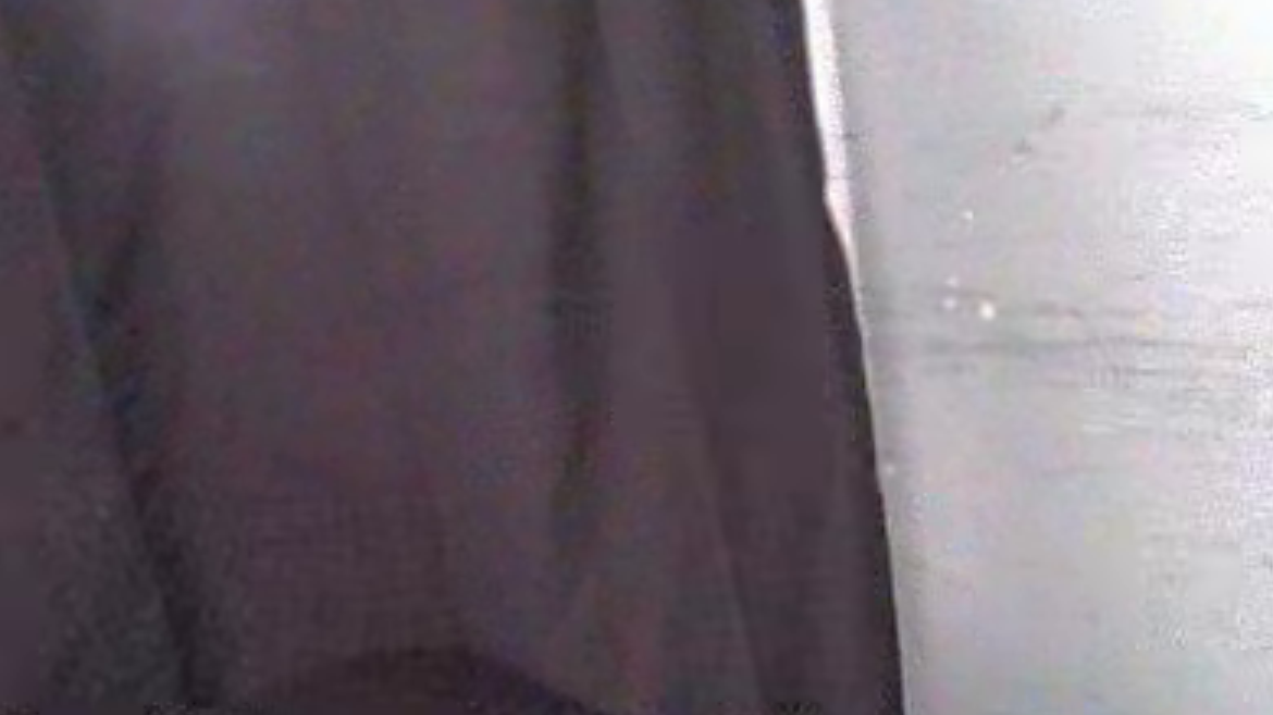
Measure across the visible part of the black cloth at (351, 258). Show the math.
Actual size ≈ 48.3 cm
Opposite edges: (82, 302), (820, 182)
Apparent size = √((820 - 82)² + (302 - 182)²) = 748 px
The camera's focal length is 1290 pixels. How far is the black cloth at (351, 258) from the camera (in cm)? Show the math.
Distance from the camera = focal length × actual size / apparent size = 1290 × 48.3 / 748 = 83.3 cm
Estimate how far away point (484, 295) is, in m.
0.863
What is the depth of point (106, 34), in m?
0.756
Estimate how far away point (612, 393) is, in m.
0.892
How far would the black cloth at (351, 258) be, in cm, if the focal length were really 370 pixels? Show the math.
Distance from the camera = focal length × actual size / apparent size = 370 × 48.3 / 748 = 23.9 cm
